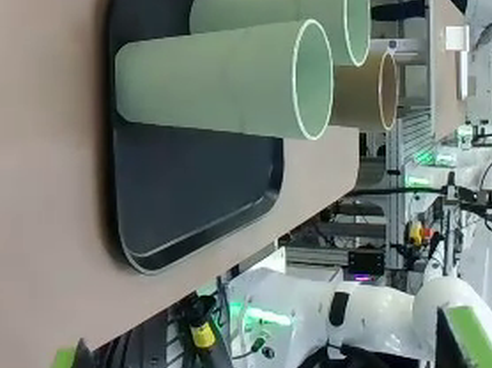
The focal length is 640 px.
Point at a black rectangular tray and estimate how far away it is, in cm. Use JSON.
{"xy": [183, 188], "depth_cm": 60.6}
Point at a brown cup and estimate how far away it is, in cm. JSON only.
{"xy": [367, 87], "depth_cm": 65.1}
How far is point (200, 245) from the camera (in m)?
0.614
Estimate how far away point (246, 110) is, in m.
0.441
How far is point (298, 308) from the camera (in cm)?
96.5
